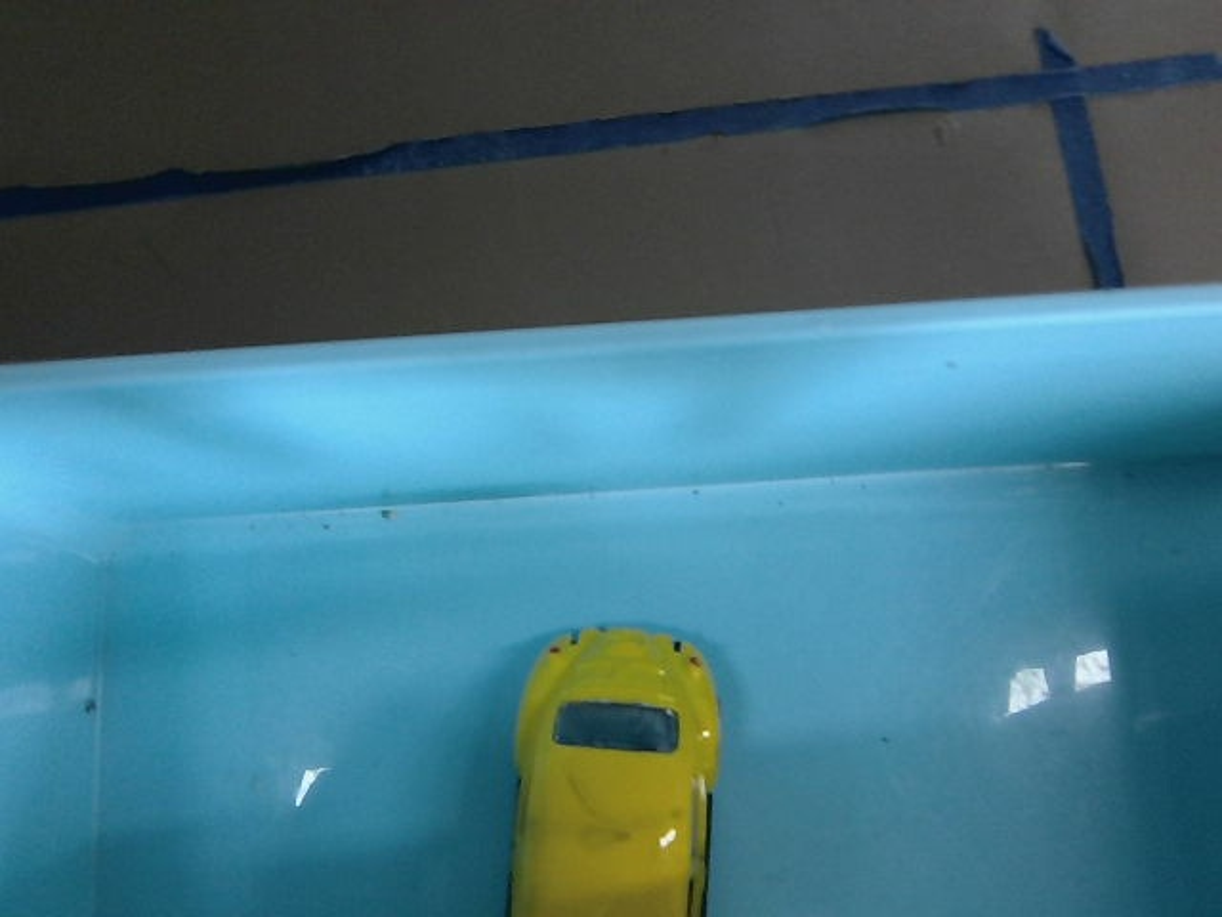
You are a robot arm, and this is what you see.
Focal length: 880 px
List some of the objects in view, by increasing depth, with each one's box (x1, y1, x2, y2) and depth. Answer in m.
yellow toy car: [508, 629, 720, 917], 0.191 m
light blue plastic bin: [0, 288, 1222, 917], 0.229 m

